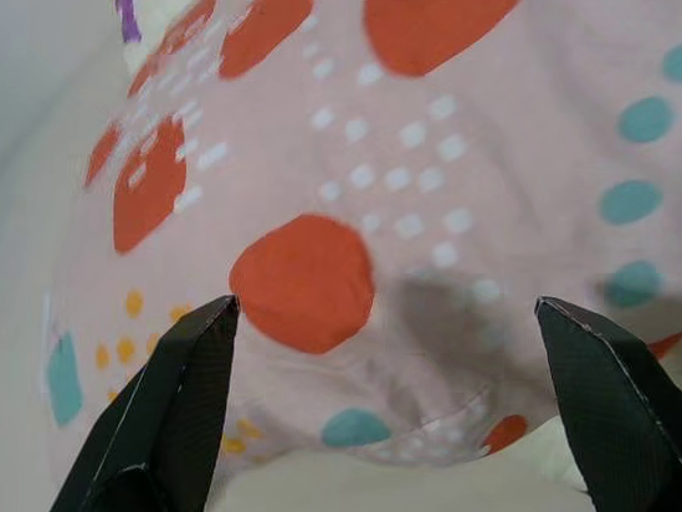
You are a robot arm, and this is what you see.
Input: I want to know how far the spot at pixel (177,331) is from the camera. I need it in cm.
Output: 9.1 cm
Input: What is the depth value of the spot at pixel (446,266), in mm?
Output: 167 mm
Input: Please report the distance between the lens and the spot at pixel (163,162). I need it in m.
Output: 0.228 m
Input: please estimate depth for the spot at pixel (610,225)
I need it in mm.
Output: 153 mm
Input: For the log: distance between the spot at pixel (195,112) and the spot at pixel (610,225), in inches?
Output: 6.8 in
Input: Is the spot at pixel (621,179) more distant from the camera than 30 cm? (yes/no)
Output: No
